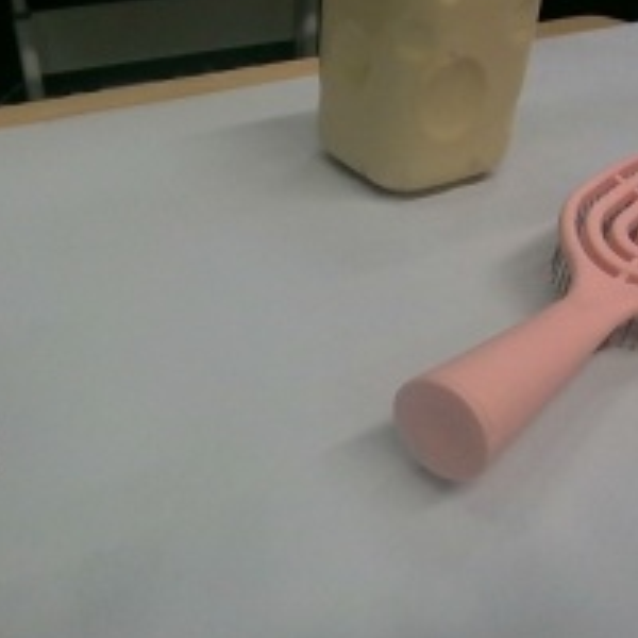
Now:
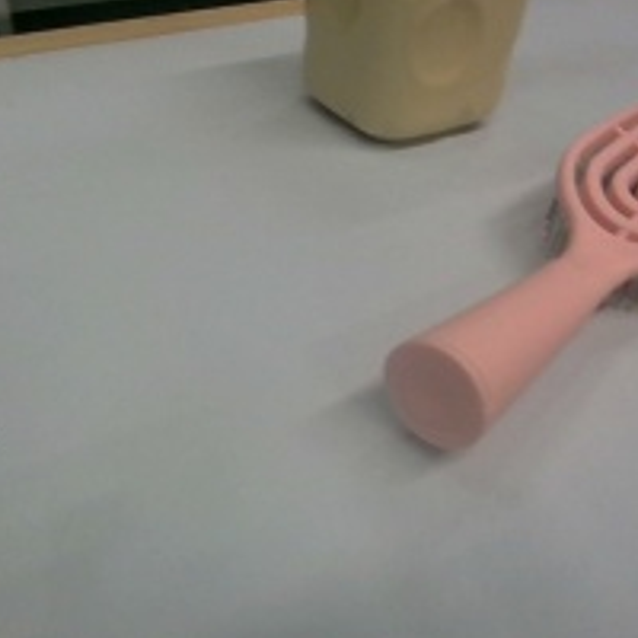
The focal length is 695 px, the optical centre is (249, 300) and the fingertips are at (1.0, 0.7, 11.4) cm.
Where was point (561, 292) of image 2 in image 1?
[564, 332]
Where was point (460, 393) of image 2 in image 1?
[465, 427]
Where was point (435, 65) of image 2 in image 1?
[442, 120]
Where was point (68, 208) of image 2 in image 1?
[97, 261]
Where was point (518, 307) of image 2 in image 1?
[521, 346]
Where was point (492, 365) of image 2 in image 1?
[496, 400]
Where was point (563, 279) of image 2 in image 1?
[565, 319]
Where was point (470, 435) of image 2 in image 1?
[475, 466]
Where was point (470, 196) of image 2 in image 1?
[479, 242]
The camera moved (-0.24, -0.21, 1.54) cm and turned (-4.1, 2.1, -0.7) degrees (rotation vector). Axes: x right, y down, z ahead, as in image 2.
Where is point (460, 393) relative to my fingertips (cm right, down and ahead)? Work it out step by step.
Match in image 1: (465, 427)
Lens distortion: small
Without the rotation = (465, 427) rotated by (4.1, -2.1, 0.7) degrees = (434, 378)
Shift in x = 434 - 460 = -26 px
Pixels from centre = 434 - 249 = 185 px
Depth = (focal length × move right - pixels from centre × move ahead) / shift = (695 × (-0.24) - 185 × 1.54) / (-26) = (-166.8 - 284.9) / (-26) = -451.7 / (-26) = 17.4 cm
Right of the camera = (x - centre x) × depth / focal length = (460 - 249) × 17.4 / 695 = 5.3 cm
Down from the camera = (y - centre y) × depth / focal length = (393 - 300) × 17.4 / 695 = 2.3 cm
Offset = (right, down, depth) - fingertips = (5.3, 2.3, 17.4) - (1.0, 0.7, 11.4) = (4.3, 1.6, 6.0) cm
Would the fingertips close on that exact spot? no
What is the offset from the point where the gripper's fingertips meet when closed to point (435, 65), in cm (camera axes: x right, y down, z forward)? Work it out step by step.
Match in image 1: (442, 120)
Lens distortion: small
Without the rotation = (442, 120) rotated by (4.1, -2.1, 0.7) degrees = (421, 70)
Shift in x = 421 - 435 = -14 px
Pixels from centre = 421 - 249 = 172 px
Depth = (focal length × move right - pixels from centre × move ahead) / shift = (695 × (-0.24) - 172 × 1.54) / (-14) = (-166.8 - 264.88) / (-14) = -431.68 / (-14) = 30.8 cm
Right of the camera = (x - centre x) × depth / focal length = (435 - 249) × 30.8 / 695 = 8.2 cm
Down from the camera = (y - centre y) × depth / focal length = (65 - 300) × 30.8 / 695 = -10.4 cm
Offset = (right, down, depth) - fingertips = (8.2, -10.4, 30.8) - (1.0, 0.7, 11.4) = (7.2, -11.1, 19.4) cm
Would the fingertips close on that exact spot? no
